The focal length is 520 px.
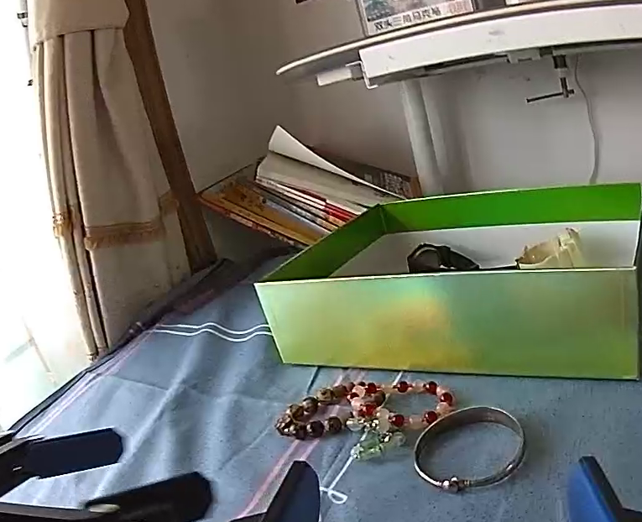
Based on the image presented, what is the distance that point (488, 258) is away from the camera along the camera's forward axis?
0.464 m

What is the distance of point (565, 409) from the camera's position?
255 mm

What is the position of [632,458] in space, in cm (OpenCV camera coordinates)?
(14.7, 9.4, 20.2)

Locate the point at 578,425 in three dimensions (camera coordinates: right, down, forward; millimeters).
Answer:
(136, 87, 240)

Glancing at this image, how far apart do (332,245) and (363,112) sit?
1.126ft

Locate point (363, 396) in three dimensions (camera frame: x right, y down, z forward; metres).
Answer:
(0.026, 0.085, 0.318)

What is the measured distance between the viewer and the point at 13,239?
2.016 feet

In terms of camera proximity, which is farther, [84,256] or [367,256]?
[84,256]

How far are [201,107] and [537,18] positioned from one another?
0.532 m

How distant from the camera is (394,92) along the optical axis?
716 mm

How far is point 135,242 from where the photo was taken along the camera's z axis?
0.620m

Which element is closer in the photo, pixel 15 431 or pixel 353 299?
pixel 353 299

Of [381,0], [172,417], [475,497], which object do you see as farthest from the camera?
[381,0]

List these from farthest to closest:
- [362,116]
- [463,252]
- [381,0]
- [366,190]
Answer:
1. [362,116]
2. [366,190]
3. [381,0]
4. [463,252]

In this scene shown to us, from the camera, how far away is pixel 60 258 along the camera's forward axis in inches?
22.51

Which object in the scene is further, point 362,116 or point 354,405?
point 362,116

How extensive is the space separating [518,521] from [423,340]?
149 mm

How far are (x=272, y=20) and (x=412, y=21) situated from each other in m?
0.322

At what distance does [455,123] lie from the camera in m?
0.692

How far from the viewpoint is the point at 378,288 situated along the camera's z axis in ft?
1.084

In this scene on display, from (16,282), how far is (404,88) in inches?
22.33

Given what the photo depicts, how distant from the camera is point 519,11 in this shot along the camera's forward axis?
354 mm

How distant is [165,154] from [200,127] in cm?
9.6
